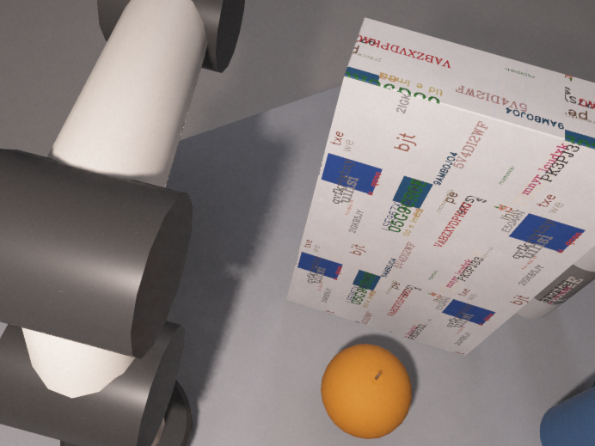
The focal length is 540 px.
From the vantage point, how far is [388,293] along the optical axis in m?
0.502

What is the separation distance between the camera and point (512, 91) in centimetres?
31.9

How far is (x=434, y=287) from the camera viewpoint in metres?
0.471

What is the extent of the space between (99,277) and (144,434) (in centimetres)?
13.4

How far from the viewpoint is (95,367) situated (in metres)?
0.280

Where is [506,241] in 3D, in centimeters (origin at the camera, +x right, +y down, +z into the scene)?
(15.0, 1.4, 39.3)

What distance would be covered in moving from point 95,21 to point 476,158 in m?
2.007

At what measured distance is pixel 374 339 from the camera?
22.19 inches

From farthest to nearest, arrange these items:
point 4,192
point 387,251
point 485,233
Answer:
point 387,251 → point 485,233 → point 4,192

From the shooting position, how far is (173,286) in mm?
287

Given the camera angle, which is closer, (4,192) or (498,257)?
(4,192)

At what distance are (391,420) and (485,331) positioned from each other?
4.91 inches

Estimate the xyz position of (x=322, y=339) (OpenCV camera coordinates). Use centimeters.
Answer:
(2.6, 11.9, 55.6)

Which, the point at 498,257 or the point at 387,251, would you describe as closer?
the point at 498,257

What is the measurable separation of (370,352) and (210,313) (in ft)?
0.562

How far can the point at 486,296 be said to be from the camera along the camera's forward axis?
460mm

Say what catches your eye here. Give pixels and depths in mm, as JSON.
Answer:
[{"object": "box", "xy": [459, 186], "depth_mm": 359}, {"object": "mug", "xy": [591, 424], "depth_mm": 458}]

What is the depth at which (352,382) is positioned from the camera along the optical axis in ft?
1.523
